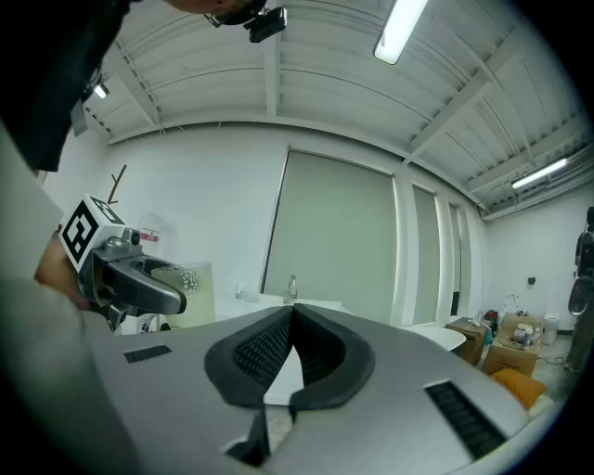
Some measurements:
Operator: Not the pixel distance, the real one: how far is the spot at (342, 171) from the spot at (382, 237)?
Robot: 1.00 m
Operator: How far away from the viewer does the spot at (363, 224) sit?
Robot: 1.59 m
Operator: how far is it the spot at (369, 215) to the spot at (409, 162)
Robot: 1.29 m
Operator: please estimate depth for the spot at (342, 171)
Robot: 1.72 m
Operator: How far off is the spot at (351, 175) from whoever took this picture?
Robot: 1.72 m
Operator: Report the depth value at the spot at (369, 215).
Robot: 1.63 m
